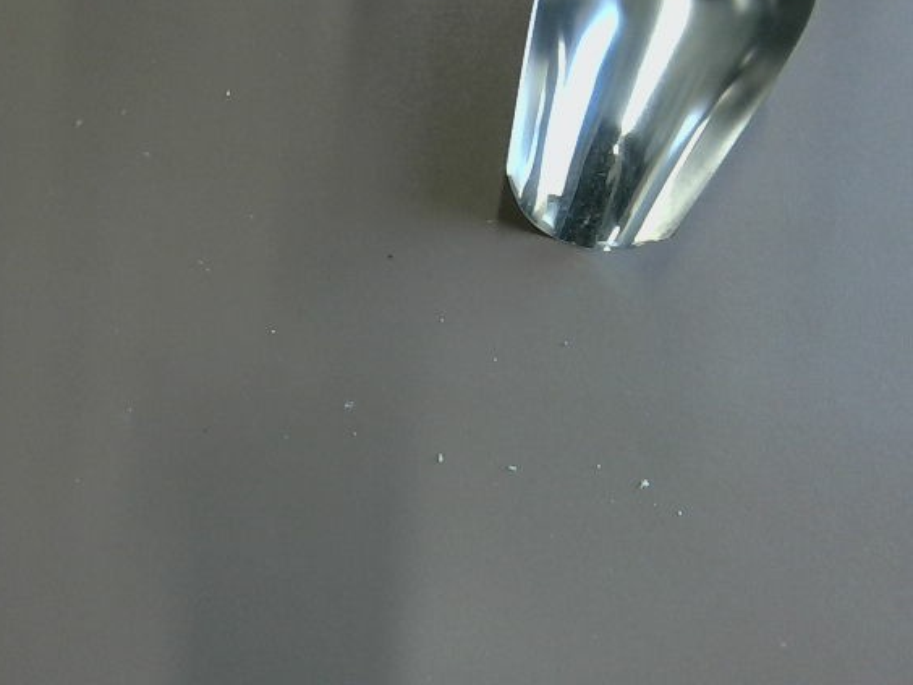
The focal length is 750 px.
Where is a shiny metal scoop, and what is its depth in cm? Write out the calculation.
Pixel: (662, 70)
Edges: (524, 45), (768, 90)
Apparent size = sqrt((768 - 524)^2 + (90 - 45)^2) = 248 px
Real size ≈ 9.1 cm
Depth = focal length * real size / apparent size = 750 * 9.1 / 248 = 27.5 cm
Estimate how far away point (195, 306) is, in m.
0.310
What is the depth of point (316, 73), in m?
0.312
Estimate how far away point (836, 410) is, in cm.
29.4
